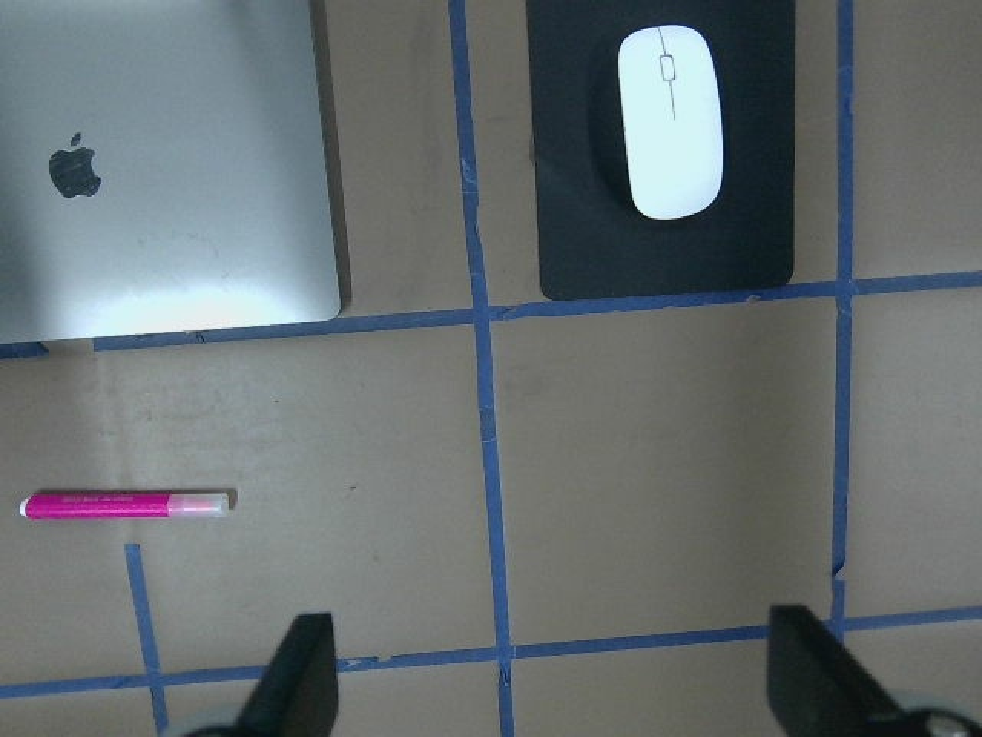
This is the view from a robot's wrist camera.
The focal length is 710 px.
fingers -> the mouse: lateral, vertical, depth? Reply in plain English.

8.9 cm to the right, 20.2 cm up and 28.5 cm forward in the gripper frame.

